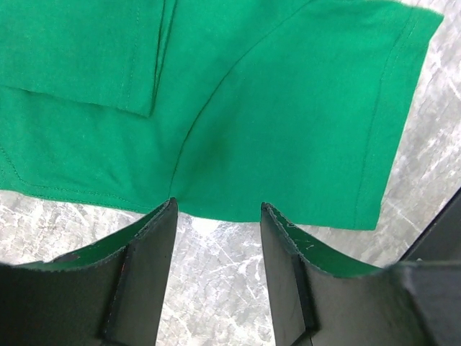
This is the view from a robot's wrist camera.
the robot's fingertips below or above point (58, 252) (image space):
above
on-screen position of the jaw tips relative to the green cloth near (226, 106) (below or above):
below
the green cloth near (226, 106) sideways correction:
0.1 in right
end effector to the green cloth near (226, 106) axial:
3.4 in
